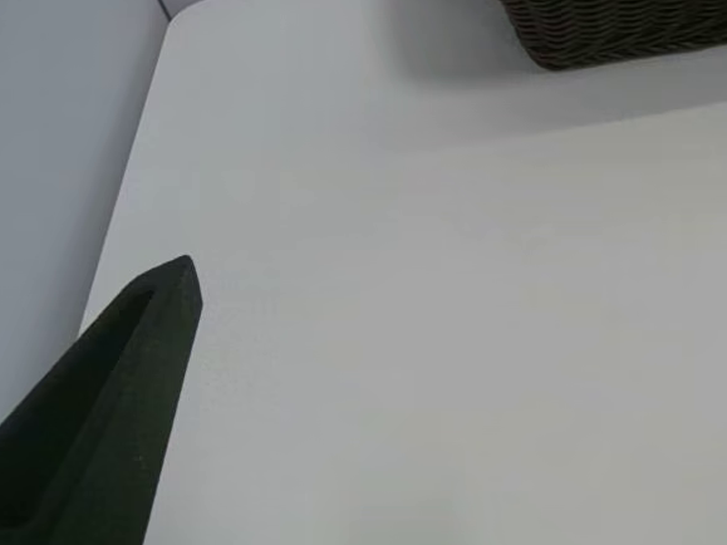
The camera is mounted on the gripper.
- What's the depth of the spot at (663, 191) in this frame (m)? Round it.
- 0.39 m from the camera.
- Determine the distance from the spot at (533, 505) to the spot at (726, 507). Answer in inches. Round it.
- Around 3 in.
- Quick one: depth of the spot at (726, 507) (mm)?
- Maybe 287 mm.
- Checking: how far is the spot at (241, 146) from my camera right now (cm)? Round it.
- Depth: 50 cm.
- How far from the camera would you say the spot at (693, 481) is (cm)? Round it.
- The camera is 30 cm from the spot at (693, 481).
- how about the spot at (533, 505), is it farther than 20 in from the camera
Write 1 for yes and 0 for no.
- 0
